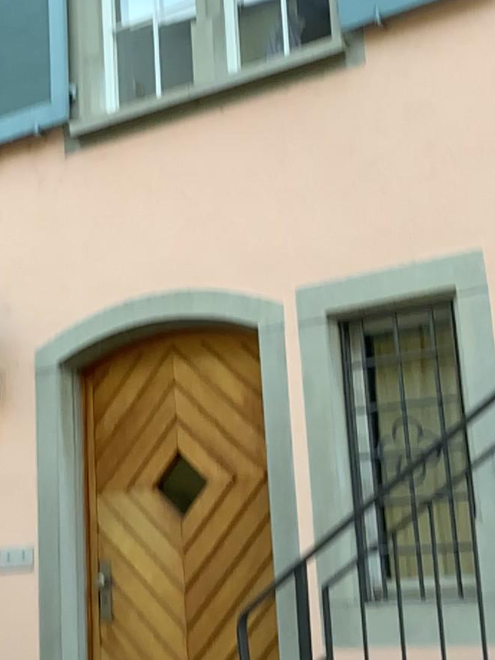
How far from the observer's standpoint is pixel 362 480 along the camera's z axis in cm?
479

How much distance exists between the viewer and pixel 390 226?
187 inches

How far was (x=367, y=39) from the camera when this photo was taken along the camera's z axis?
488 cm

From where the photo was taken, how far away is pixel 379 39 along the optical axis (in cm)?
487

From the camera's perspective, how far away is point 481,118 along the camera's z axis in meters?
4.61

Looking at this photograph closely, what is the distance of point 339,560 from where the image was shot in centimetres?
466

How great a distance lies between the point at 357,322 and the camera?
4.91 m
